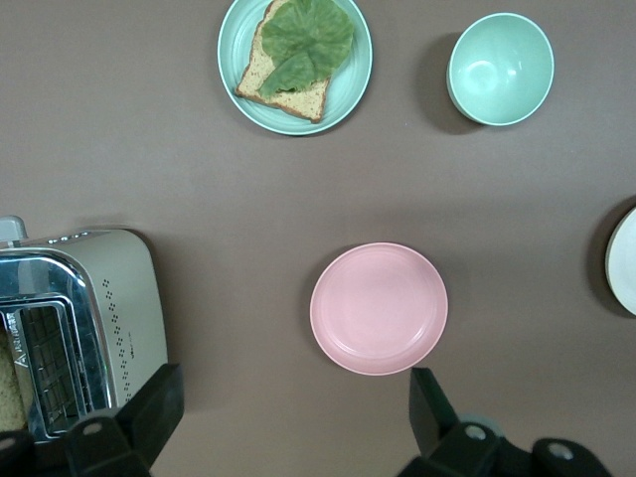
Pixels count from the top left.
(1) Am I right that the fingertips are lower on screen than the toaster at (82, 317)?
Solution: Yes.
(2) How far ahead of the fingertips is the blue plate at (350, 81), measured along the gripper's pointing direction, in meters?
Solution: 0.371 meters from the fingertips.
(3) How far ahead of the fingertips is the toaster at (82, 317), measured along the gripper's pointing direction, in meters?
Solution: 0.211 meters from the fingertips.
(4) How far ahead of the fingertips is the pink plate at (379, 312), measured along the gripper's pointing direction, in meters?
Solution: 0.400 meters from the fingertips.
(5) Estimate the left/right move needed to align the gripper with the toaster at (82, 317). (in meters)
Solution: Something like 0.226 meters left.
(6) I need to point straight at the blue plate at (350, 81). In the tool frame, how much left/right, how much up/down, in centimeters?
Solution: The sideways and vertical offset from the gripper's axis to the blue plate at (350, 81) is 4.9 centimeters right and 24.5 centimeters up.
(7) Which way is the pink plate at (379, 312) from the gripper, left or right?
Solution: right
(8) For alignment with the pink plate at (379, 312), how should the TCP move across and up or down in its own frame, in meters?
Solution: Move the gripper 0.095 meters right and 0.076 meters down.
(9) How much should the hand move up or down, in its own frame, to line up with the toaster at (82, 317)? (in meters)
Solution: The TCP, moving up or down in the end effector's frame to center on the toaster at (82, 317), needs to go 0.030 meters down.
